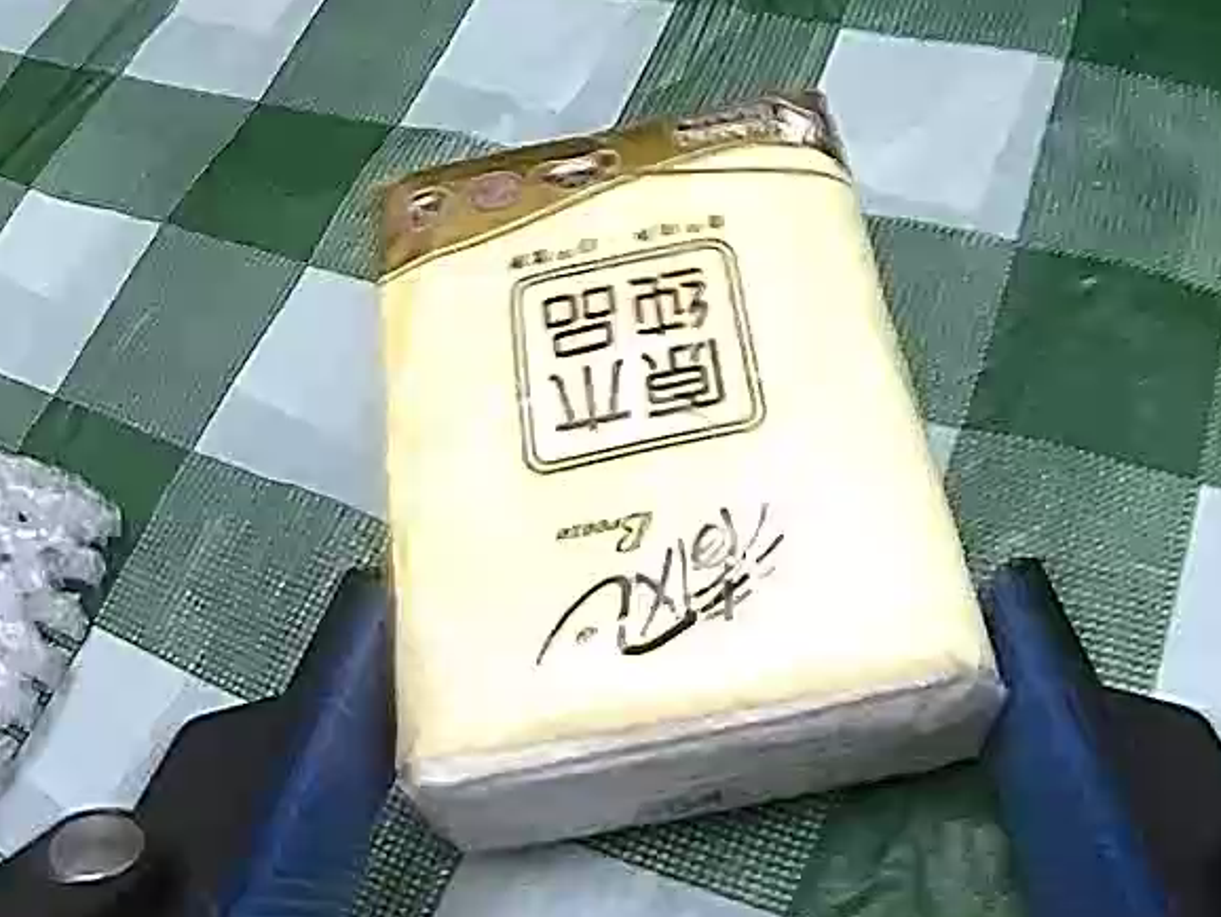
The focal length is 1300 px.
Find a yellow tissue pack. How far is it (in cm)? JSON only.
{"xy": [672, 506], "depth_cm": 11.3}
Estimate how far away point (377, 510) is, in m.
0.15
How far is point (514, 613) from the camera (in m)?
0.11
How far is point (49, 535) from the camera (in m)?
0.14
